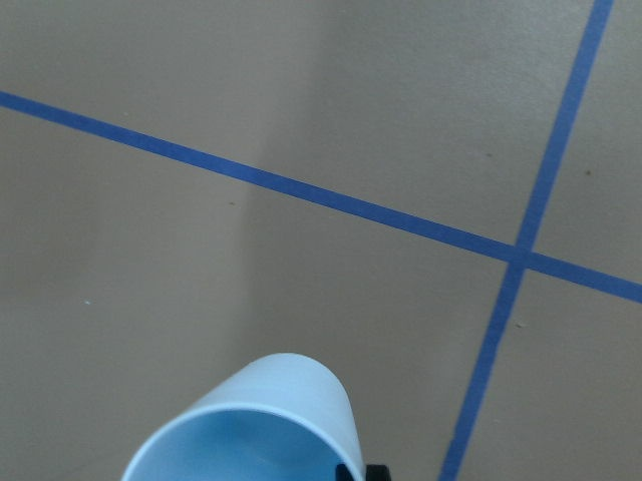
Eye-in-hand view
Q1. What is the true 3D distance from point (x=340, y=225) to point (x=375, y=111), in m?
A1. 0.072 m

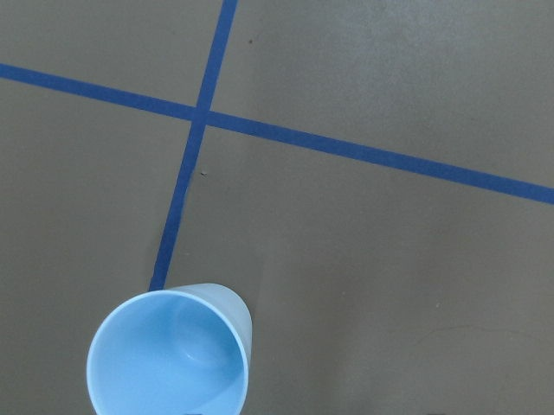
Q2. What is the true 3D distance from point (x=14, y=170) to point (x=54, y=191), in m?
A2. 0.033 m

